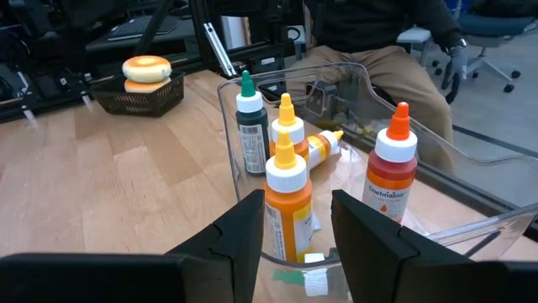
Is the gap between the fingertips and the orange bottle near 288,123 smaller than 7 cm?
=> no
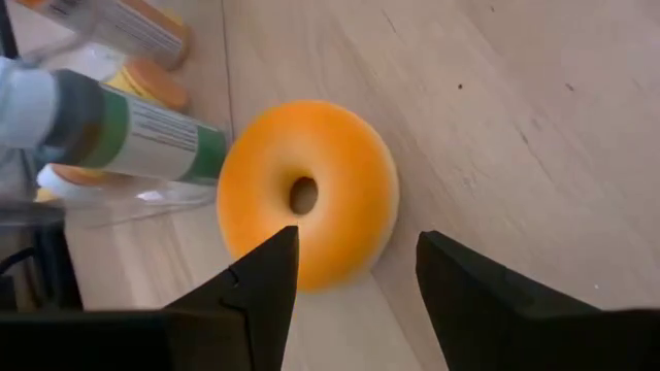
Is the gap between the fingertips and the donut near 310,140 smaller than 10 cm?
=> yes
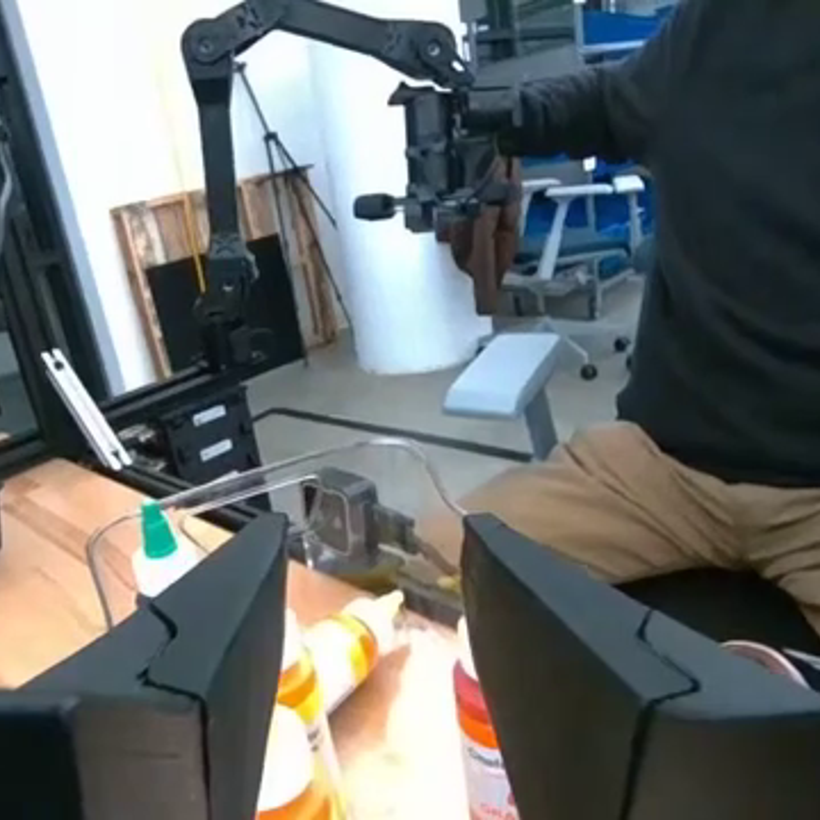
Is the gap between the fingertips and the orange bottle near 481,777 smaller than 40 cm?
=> yes
